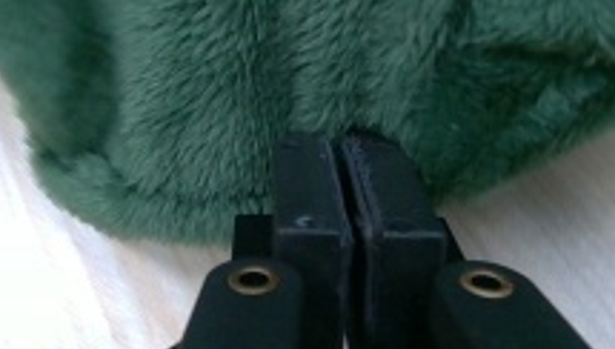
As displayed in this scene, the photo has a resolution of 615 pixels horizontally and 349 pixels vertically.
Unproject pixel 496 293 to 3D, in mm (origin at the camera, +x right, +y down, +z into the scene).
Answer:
(20, 13, 69)

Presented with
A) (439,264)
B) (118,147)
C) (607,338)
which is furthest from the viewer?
(607,338)

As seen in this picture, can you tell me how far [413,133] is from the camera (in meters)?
0.089

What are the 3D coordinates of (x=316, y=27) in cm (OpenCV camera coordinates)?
(0.1, -2.0, 8.3)

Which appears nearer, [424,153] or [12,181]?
[424,153]

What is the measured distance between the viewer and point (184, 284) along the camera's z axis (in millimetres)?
123

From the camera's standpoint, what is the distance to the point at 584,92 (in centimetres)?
8.2

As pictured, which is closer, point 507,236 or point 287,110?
point 287,110

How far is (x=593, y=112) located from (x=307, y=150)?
38 mm

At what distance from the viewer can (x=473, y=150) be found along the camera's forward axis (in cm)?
9.0

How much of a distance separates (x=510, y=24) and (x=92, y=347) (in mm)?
95

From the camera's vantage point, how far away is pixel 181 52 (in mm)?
80

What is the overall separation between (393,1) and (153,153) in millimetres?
41

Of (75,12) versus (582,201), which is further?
(582,201)

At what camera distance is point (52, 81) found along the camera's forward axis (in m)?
0.087

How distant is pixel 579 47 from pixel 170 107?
0.053 m

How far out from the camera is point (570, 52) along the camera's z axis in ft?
0.255

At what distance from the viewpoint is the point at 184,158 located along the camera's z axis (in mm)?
91

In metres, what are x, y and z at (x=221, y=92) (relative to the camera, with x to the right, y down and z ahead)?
(-0.012, -0.011, 0.083)

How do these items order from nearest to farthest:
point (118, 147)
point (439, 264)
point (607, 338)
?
point (439, 264), point (118, 147), point (607, 338)

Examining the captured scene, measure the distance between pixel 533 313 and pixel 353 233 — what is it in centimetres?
2.2

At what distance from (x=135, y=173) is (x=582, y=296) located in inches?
3.32

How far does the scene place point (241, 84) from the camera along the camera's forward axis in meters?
0.082
